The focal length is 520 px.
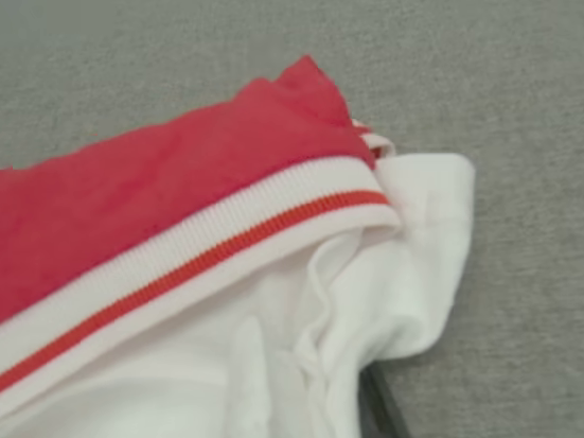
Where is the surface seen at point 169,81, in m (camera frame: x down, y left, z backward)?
(-0.045, 0.040, -0.180)

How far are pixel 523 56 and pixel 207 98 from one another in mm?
96

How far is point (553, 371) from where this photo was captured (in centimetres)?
9.3

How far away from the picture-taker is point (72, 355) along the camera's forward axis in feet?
0.33

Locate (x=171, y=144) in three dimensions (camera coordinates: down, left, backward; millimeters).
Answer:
(-17, 29, -130)

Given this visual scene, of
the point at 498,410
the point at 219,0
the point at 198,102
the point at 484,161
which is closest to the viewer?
the point at 498,410

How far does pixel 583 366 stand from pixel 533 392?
1.1 cm

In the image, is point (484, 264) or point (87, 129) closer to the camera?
point (484, 264)

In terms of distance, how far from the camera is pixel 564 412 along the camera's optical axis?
0.287 feet

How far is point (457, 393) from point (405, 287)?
0.071ft

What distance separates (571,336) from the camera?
97mm

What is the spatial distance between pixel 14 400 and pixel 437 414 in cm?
8.1

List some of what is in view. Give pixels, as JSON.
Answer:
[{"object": "white band", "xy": [138, 281]}]

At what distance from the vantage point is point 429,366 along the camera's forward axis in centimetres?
9.6

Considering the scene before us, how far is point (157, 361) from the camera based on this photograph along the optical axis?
0.335 feet

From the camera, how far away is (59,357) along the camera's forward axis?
0.10 metres

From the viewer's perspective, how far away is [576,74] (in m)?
0.15

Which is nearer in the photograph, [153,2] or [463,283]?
[463,283]
